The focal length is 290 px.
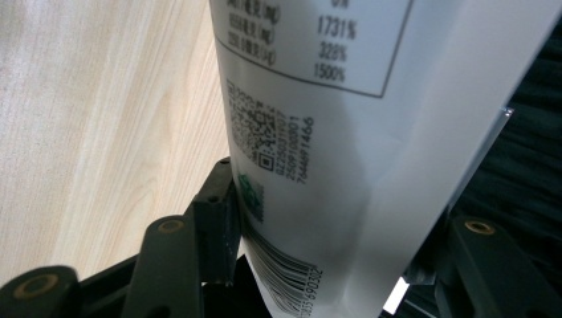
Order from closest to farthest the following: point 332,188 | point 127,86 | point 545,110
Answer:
point 332,188 < point 127,86 < point 545,110

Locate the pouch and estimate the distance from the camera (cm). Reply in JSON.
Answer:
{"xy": [332, 100], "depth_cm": 5.1}

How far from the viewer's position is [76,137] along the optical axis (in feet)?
0.541

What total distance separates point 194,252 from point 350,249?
0.038 metres

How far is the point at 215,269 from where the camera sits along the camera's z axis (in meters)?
0.078

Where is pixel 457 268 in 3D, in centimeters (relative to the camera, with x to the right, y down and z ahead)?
(4.0, 2.5, 6.4)

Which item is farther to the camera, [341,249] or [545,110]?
[545,110]

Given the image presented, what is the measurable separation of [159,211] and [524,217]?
2455 millimetres

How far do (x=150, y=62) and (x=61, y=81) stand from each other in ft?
0.174

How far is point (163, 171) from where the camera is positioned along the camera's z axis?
24.4cm

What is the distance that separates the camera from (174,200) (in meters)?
0.277

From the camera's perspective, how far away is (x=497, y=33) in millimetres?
42

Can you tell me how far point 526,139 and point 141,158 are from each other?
2.387 meters

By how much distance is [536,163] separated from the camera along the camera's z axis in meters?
1.885

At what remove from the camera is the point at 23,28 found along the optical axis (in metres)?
0.124

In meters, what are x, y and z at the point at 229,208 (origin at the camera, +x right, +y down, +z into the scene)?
(-0.014, 0.014, 0.079)

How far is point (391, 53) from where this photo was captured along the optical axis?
4.5cm

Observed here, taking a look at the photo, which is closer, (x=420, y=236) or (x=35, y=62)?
(x=420, y=236)
